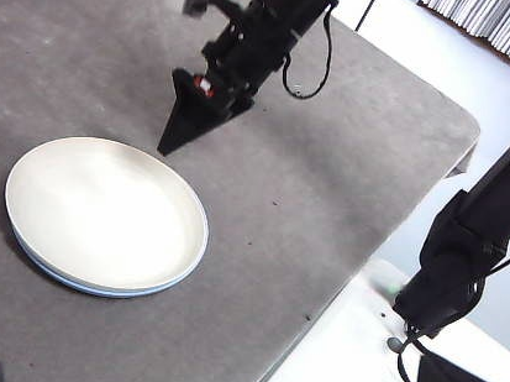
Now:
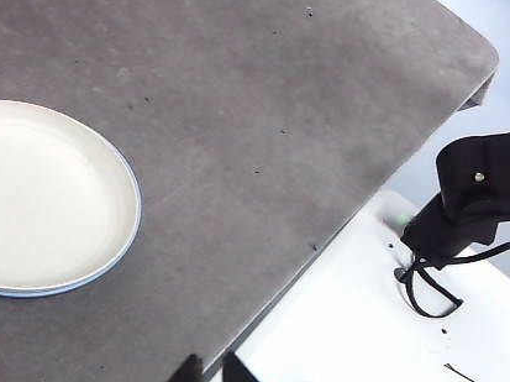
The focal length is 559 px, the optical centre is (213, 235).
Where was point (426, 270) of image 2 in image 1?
[419, 339]
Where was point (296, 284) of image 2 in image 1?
[291, 356]
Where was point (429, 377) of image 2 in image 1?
out of view
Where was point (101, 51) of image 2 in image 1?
[99, 129]
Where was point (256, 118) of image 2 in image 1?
[248, 190]
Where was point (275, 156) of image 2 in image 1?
[268, 227]
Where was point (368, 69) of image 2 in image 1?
[355, 142]
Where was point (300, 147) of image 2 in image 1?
[291, 218]
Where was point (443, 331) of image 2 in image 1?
out of view
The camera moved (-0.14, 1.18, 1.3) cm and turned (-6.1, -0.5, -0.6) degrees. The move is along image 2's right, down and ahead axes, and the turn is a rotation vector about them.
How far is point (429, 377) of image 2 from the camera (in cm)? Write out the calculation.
Match in image 1: out of view, so can't triangulate
Estimated depth ≈ 53.8 cm
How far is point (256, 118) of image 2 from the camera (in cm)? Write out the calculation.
Match in image 1: (248, 190)
Lens distortion: small
Without the rotation = (248, 190) rotated by (6.1, 0.5, 0.6) degrees = (254, 130)
Disparity in y = 130 - 118 = 12 px
Pixels from centre = 130 - 235 = -105 px
Depth = (focal length * move down - pixels from centre * move ahead) / disparity = (559 * 1.18 - (-105) * 1.3) / 12 = (659.62 - (-136.5)) / 12 = 796.12 / 12 = 66.3 cm
